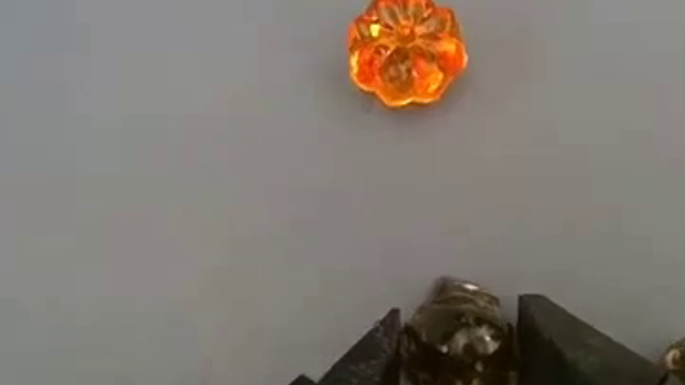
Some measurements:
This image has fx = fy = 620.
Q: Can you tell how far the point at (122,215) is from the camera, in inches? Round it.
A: 5
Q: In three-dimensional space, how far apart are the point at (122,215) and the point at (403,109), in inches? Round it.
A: 2
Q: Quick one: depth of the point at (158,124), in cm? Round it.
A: 13
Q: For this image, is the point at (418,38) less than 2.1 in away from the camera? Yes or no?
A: no
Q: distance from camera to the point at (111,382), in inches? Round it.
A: 4
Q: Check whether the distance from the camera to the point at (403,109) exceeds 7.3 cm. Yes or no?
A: yes
